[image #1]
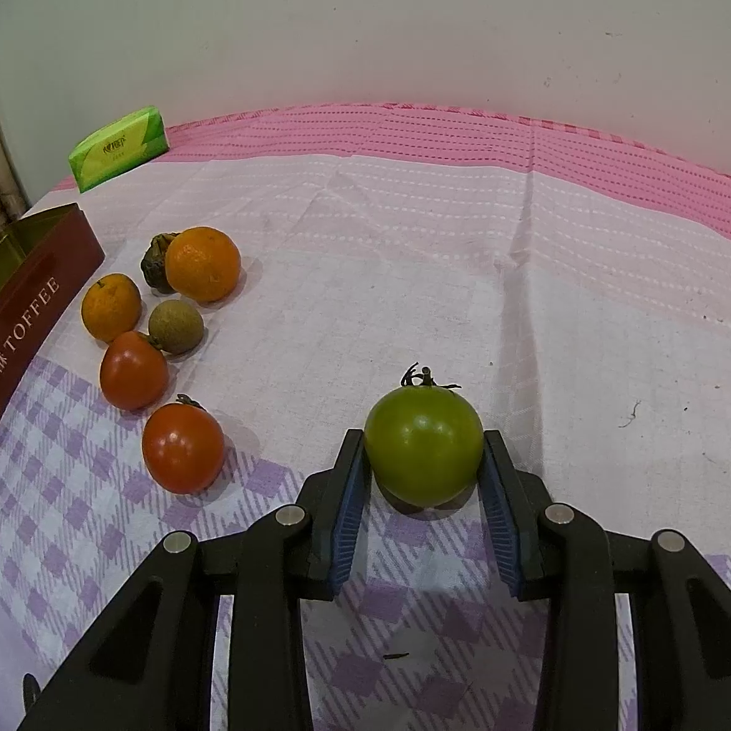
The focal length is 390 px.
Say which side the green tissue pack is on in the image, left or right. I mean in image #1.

Left.

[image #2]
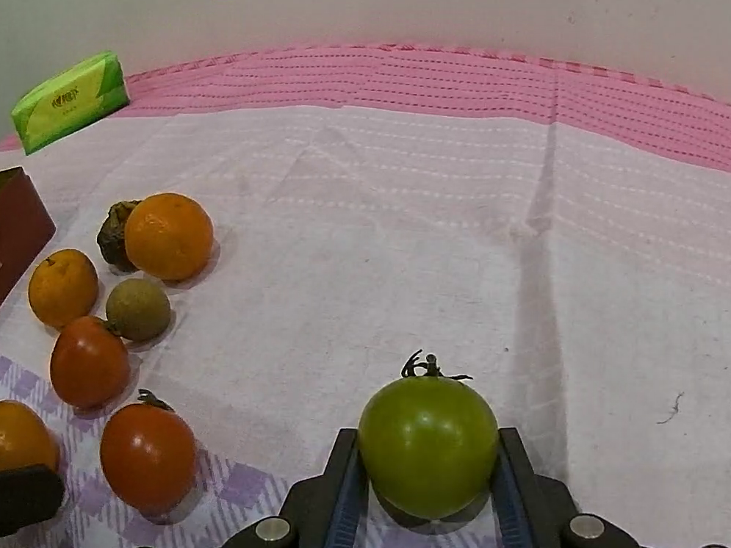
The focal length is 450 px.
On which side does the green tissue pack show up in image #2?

Left.

